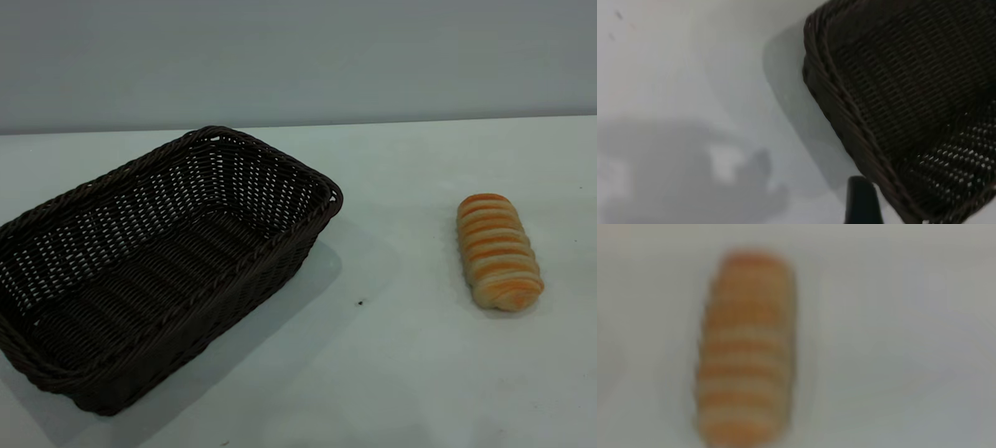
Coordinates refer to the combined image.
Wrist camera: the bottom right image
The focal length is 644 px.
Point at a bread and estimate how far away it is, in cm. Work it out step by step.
Pixel: (746, 350)
Opposite edges: (699, 347), (795, 356)
Size in pixels = sqrt((795 - 699)**2 + (356 - 347)**2) = 96 px
Actual size ~ 6.4 cm
Depth = focal length * actual size / size in pixels = 644 * 6.4 / 96 = 42.9 cm
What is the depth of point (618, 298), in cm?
48.8
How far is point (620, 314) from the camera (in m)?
0.482
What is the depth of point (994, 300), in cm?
44.4
